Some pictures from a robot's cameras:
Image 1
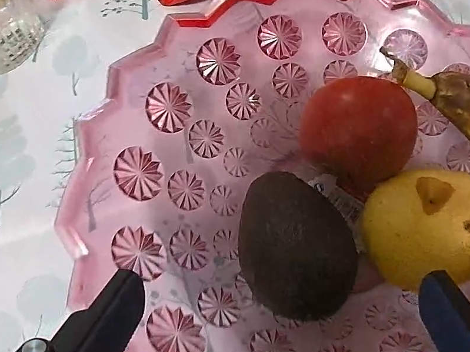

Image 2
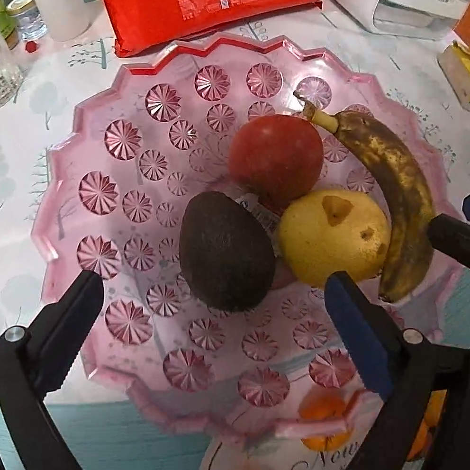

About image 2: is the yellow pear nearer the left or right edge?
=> right
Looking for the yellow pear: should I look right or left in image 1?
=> right
